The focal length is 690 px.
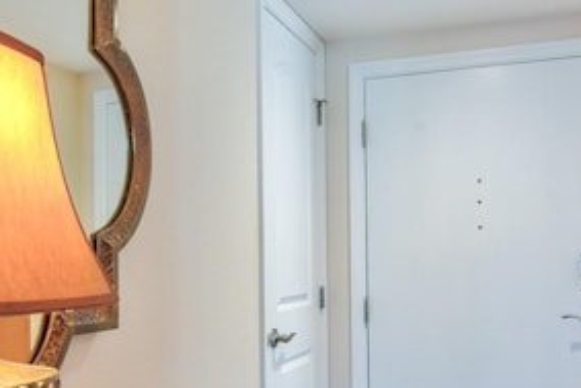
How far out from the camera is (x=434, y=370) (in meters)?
2.72

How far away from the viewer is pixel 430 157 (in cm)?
278

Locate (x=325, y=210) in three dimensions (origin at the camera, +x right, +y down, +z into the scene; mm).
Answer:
(146, 74, 2900)

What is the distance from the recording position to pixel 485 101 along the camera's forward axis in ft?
8.97

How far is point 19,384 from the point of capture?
2.32 ft

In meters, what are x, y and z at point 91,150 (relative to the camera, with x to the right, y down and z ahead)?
(-0.40, -0.08, 1.37)

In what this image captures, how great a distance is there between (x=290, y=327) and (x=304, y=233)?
41cm

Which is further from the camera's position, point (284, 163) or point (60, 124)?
point (284, 163)

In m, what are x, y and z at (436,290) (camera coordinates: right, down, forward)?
(0.58, 0.39, 2.74)

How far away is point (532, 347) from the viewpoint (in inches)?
102

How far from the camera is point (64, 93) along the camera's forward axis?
129 centimetres

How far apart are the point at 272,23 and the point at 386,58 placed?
0.65 meters

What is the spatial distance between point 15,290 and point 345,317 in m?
2.30

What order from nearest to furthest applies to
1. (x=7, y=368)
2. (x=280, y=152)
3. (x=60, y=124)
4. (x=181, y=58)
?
(x=7, y=368) → (x=60, y=124) → (x=181, y=58) → (x=280, y=152)

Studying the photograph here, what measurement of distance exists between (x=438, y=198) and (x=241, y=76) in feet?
3.42

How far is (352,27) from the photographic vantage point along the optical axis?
2.81 metres

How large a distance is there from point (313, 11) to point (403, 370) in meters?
1.46

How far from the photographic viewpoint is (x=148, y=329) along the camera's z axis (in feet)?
5.12

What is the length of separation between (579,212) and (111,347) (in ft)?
6.18

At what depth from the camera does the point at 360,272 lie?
9.33ft

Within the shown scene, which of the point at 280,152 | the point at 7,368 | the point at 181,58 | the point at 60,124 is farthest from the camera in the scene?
the point at 280,152

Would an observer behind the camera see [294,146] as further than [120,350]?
Yes
